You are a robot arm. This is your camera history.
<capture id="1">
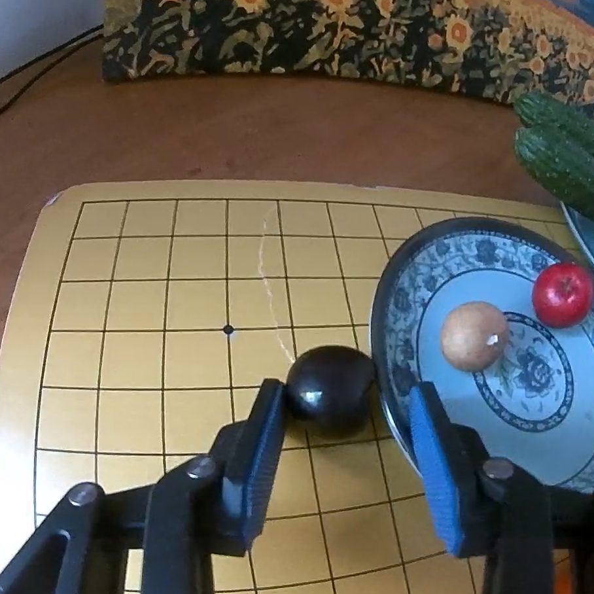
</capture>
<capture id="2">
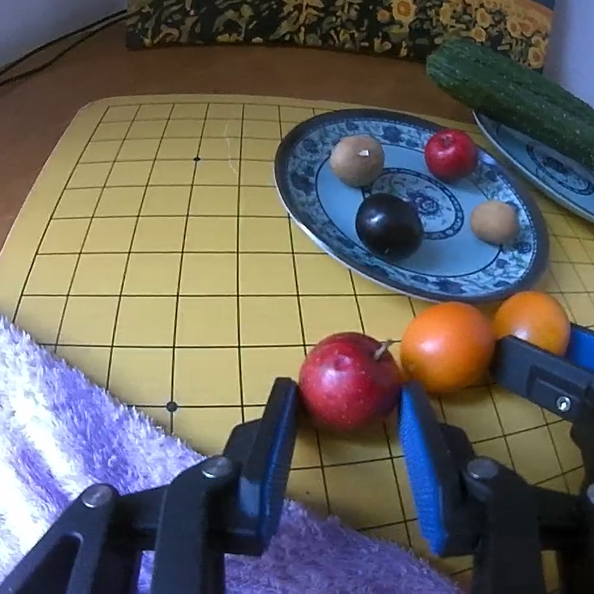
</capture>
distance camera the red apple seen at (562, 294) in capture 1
Close to 5.9 inches.

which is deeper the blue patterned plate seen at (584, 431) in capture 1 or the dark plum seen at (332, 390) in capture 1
That would be the blue patterned plate.

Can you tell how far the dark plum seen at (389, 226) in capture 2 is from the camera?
Depth: 6.2 inches.

